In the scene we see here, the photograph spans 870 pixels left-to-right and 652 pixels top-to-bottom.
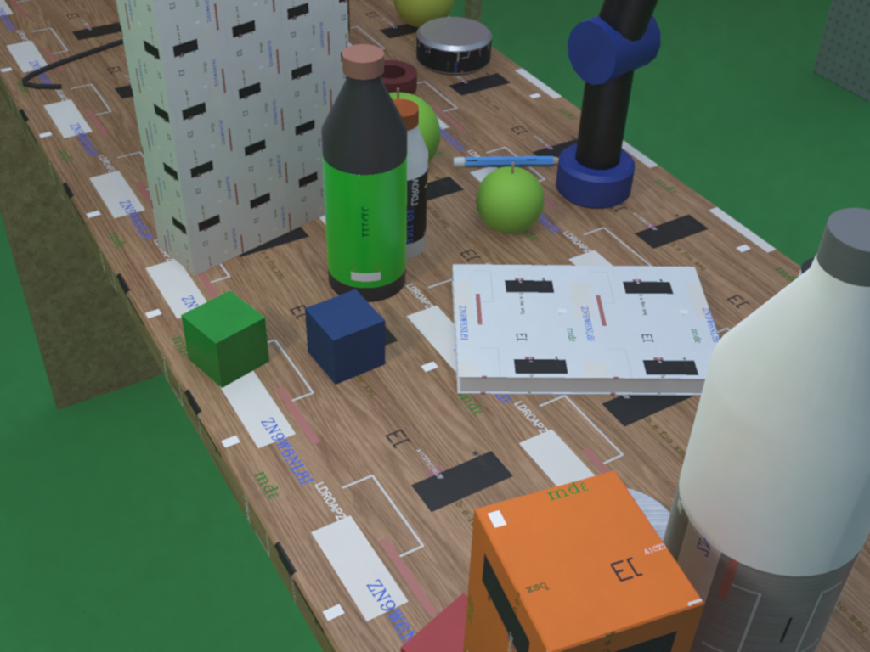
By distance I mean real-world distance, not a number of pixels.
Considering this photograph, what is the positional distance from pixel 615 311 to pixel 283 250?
291mm

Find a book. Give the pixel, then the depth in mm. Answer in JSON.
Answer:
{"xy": [580, 330], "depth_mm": 806}

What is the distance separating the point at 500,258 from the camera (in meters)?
0.905

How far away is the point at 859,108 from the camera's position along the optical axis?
2.737 meters

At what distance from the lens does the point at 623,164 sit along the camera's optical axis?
0.963m

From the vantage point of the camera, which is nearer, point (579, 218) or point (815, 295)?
point (815, 295)

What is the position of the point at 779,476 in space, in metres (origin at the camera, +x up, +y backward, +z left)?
(-0.062, -0.430, -0.142)

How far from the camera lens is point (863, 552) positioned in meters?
0.671

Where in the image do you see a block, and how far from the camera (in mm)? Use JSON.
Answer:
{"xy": [346, 336], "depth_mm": 755}

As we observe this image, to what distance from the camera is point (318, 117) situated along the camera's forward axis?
88.3cm

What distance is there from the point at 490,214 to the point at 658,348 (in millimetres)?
201

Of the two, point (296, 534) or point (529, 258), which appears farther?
point (529, 258)

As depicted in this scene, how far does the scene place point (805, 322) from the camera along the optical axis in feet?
1.352

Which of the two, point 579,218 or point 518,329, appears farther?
point 579,218

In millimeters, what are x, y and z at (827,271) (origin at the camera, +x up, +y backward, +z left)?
(21, -402, -151)

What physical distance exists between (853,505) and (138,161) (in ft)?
2.534

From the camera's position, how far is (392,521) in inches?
26.76

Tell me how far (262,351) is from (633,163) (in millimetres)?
402

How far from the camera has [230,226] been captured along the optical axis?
874mm
